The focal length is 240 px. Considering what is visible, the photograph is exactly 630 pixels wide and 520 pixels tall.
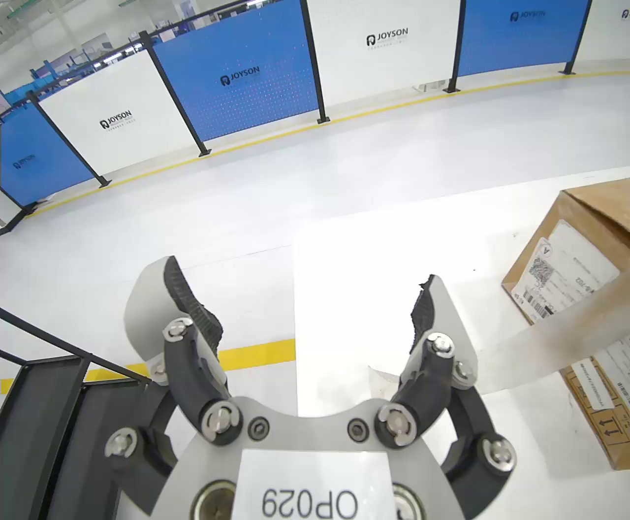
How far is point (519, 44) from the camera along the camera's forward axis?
6.938ft

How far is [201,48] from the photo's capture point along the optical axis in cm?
201.7

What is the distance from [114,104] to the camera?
223.6cm

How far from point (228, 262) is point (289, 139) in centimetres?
166.5

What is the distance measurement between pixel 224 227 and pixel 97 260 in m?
1.044

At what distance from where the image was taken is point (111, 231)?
1.960 m

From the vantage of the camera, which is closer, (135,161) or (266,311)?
(266,311)

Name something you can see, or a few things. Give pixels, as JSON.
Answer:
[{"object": "tape strip", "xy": [550, 339]}, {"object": "box", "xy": [571, 276]}]

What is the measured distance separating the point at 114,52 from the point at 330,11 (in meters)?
1.989

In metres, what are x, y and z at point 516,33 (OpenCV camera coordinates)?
(2.124, -2.337, 2.044)

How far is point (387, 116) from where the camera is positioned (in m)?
2.312

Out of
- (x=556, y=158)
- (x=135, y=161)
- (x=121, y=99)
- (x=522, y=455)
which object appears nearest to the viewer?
(x=522, y=455)

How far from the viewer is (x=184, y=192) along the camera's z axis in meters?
2.146

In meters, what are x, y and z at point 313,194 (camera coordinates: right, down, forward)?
(0.061, -0.508, 1.694)

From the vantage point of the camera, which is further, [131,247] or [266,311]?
[131,247]

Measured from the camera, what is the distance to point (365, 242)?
1.442ft

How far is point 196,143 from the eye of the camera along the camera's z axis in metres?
2.599

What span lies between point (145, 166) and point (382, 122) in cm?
269.7
